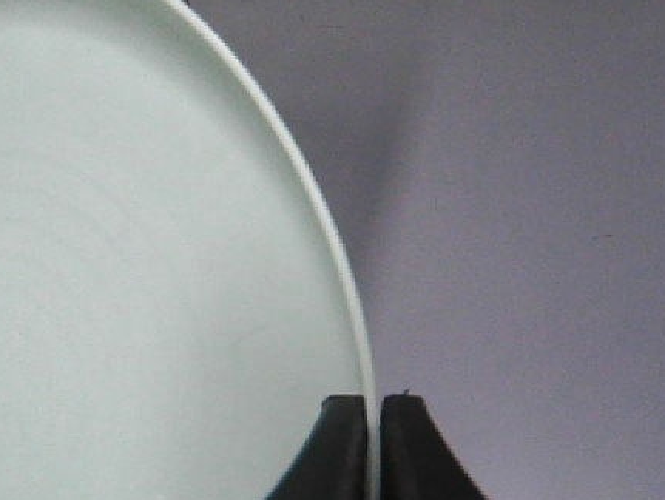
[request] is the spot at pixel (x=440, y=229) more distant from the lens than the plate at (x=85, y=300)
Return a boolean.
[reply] true
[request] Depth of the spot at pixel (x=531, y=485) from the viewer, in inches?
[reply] 46.6 in
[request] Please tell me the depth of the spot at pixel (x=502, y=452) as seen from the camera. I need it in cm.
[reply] 122.9 cm
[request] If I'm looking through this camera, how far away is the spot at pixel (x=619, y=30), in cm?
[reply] 204.7 cm
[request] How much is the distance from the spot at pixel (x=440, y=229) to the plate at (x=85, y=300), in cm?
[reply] 145.3 cm
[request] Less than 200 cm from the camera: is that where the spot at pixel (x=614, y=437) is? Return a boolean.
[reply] true
